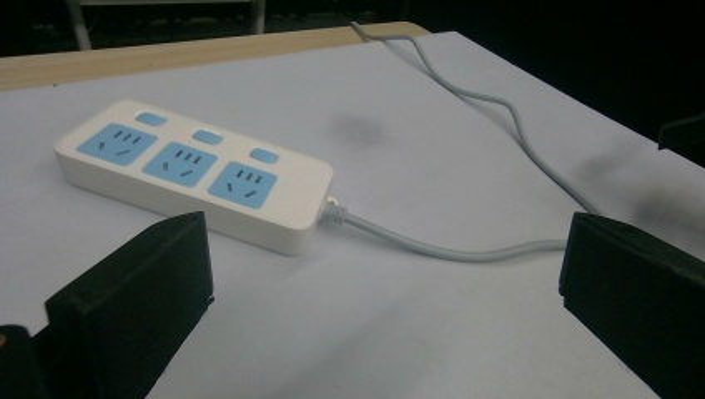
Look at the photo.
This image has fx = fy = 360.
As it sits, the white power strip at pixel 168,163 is 30 mm tall.
